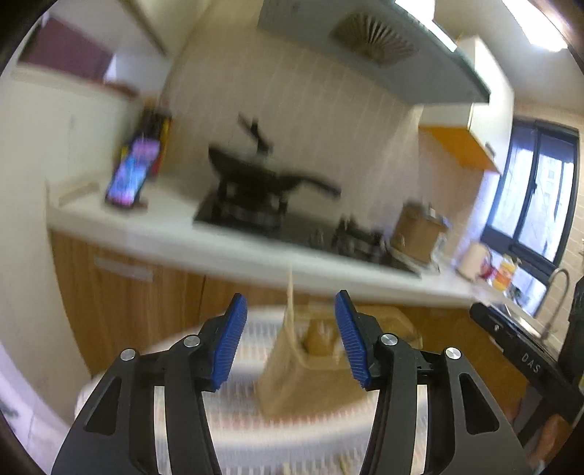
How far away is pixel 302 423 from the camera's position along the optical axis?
0.761ft

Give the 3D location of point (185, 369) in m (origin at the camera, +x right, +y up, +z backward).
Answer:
(-0.039, -0.047, -0.067)

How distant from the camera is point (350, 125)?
2.983 feet

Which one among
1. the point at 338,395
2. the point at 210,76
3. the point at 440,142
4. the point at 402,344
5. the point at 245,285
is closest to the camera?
the point at 402,344

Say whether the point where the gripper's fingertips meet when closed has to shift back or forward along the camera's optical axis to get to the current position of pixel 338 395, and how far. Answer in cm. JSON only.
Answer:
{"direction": "forward", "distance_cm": 9.7}

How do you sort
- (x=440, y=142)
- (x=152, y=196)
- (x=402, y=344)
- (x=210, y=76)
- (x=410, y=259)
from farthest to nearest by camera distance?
(x=440, y=142) → (x=410, y=259) → (x=210, y=76) → (x=152, y=196) → (x=402, y=344)

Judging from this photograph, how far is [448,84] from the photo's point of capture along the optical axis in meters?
0.565

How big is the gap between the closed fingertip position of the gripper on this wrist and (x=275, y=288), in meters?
0.318

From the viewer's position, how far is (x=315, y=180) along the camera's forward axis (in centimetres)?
42.5

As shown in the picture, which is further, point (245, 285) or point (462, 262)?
point (462, 262)

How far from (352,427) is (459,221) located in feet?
4.689

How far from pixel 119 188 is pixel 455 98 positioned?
119.7 cm

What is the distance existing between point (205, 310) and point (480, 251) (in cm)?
142.9

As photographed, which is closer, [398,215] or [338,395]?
[338,395]

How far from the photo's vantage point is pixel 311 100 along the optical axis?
82.7cm

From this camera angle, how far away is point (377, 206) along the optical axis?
3.639 feet

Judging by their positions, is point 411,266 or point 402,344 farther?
point 411,266

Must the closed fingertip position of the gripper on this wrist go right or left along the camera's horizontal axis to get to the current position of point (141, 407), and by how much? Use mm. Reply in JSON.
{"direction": "left", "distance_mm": 54}

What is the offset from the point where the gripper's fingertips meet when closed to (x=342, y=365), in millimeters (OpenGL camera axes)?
(48, -80, -54)

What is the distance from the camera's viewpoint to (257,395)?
244 mm

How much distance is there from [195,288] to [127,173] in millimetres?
282

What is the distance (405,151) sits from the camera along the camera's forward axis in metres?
1.021

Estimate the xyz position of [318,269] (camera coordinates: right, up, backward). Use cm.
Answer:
(5.4, -5.4, -45.2)

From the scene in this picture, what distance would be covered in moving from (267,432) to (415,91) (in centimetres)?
126.8

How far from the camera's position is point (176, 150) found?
778 millimetres

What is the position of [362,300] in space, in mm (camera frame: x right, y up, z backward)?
(173, -141, -515)

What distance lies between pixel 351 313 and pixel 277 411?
21.3cm
